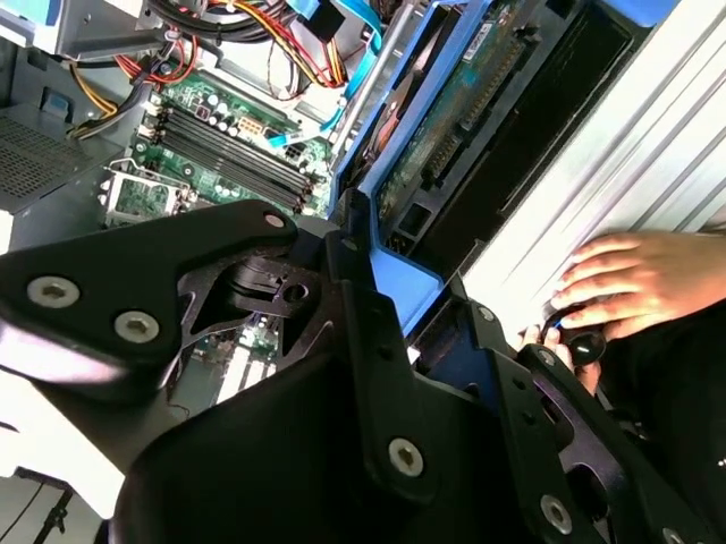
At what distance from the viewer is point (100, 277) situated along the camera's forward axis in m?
0.071

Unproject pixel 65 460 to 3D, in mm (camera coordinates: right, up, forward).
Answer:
(-43, -28, 65)

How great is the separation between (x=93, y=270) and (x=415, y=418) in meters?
0.057

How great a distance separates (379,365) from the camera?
7.9 centimetres

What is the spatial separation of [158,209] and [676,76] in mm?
476

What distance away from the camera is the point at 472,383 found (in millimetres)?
104

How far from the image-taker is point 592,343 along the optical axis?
0.458 m

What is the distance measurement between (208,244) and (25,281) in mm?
33

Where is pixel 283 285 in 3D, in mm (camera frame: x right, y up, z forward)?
(-19, -4, 109)

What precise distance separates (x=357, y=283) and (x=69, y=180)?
0.316 meters

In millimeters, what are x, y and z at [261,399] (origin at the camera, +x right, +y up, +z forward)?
(-16, -21, 71)

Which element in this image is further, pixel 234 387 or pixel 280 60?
pixel 234 387

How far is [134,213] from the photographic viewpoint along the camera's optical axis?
1.380 feet

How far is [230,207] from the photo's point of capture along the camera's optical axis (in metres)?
0.106

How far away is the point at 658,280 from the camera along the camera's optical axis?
1.384 ft

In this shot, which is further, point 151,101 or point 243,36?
point 151,101

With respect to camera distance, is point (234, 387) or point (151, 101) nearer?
point (151, 101)

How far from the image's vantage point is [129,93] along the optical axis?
0.379 metres

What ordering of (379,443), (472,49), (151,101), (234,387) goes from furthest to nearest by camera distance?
(234,387)
(151,101)
(472,49)
(379,443)

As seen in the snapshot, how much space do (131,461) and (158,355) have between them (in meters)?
0.015

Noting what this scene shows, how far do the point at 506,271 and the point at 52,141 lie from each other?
43.3 centimetres

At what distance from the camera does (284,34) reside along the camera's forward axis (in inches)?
11.64

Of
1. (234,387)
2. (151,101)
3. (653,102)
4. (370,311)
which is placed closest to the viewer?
(370,311)
